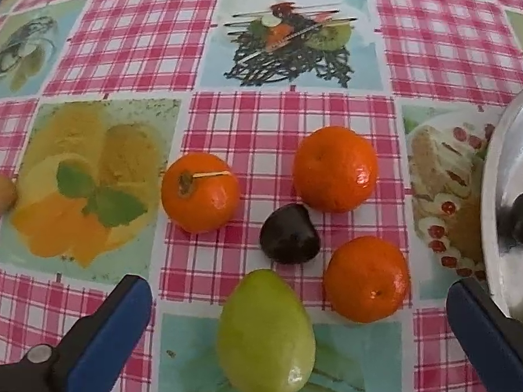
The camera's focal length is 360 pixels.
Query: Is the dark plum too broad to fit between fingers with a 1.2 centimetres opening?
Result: Yes
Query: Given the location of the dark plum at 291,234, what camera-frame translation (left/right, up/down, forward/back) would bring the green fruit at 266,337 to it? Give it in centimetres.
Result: 0.9 to the right; 3.3 up; 3.2 forward
